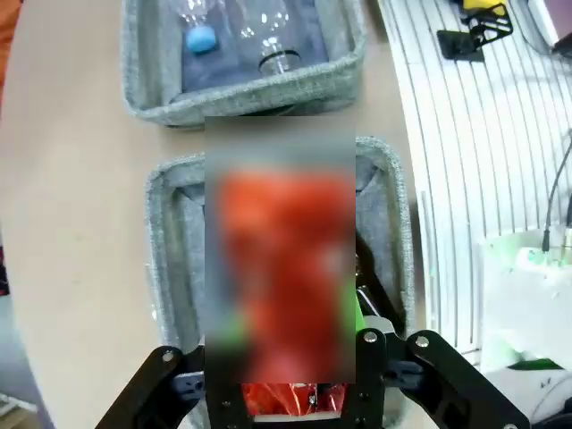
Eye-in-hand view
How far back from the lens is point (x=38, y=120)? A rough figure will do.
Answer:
14 in.
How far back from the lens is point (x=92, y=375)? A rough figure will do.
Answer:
14 in.
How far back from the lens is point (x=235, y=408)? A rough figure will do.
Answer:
3 in.
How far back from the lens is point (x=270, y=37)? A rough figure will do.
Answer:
13 in.
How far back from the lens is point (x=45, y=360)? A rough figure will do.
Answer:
15 in.
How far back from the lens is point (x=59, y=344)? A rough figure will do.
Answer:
14 in.
